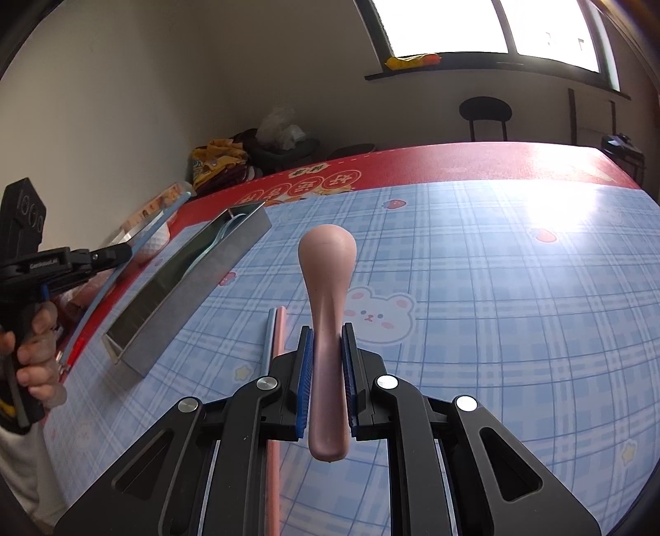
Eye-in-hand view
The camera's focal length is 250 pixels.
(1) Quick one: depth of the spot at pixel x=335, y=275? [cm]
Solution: 13.7
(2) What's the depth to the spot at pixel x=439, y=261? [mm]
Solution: 202
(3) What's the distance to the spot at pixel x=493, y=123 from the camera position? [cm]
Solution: 80.0
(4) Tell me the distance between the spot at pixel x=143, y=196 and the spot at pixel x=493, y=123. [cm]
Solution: 151.0
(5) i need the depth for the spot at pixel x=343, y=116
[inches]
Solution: 41.8
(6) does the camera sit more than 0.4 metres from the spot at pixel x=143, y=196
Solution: yes
